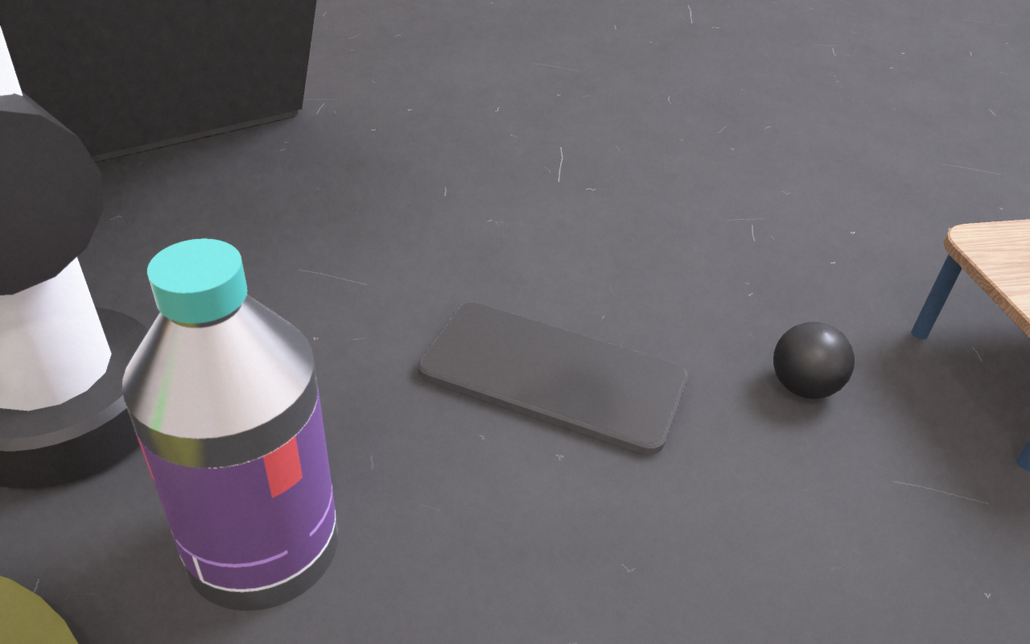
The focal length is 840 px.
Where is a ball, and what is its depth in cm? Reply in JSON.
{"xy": [813, 360], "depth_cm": 44.9}
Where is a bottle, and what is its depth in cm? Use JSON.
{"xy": [232, 432], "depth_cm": 29.0}
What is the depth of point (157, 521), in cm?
39.2
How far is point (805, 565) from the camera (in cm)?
39.3
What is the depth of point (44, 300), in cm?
36.5
